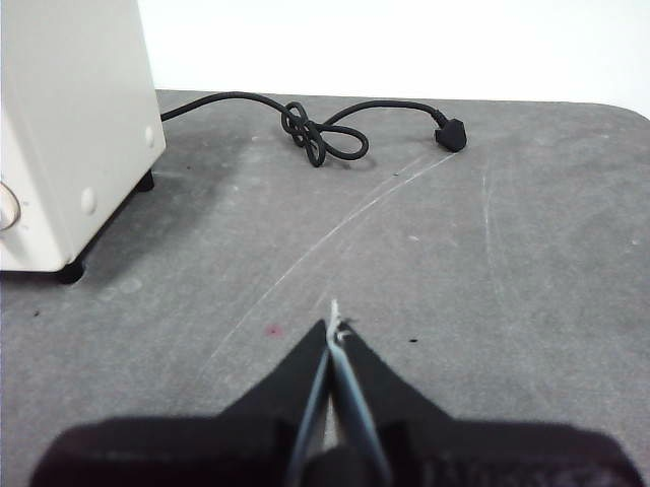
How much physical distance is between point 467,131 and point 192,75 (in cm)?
41.7

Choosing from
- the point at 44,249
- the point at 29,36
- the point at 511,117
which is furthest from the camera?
the point at 511,117

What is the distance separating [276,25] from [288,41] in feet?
0.084

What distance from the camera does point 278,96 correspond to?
692mm

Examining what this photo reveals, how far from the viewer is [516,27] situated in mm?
621

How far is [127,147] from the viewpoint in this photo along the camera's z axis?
0.366 metres

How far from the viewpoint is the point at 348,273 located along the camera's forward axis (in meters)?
0.338

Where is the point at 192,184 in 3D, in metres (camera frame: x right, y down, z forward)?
(-0.139, -0.057, 0.452)

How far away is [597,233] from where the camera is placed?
0.385 meters

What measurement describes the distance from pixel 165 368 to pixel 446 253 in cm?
21.9

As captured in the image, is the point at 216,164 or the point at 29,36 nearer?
the point at 29,36

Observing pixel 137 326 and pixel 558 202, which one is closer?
pixel 137 326

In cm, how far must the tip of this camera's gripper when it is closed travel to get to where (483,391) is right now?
15.5

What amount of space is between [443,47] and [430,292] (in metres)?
0.456

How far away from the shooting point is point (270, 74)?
68.8cm

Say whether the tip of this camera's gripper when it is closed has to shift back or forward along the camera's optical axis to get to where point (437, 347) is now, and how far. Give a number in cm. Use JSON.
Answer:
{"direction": "forward", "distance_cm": 14.4}

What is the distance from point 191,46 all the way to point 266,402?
2.293ft

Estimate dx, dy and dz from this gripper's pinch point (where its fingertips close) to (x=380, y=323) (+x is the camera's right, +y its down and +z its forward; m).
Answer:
(0.031, 0.027, 0.162)

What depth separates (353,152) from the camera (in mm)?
516

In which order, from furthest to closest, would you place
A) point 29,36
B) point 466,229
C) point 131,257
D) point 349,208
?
point 349,208 → point 466,229 → point 131,257 → point 29,36

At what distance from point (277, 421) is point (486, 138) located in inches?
21.97

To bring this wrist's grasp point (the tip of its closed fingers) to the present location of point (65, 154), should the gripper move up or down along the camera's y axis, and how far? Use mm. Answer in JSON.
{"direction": "up", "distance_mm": 80}

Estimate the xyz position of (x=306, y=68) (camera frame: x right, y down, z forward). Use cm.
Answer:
(-4.0, -25.7, 67.9)

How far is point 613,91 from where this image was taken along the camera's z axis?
655 mm

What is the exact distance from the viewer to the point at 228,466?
5.3 cm

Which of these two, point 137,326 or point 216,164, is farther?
point 216,164

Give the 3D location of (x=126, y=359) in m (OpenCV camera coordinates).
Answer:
(-0.120, 0.069, 0.268)
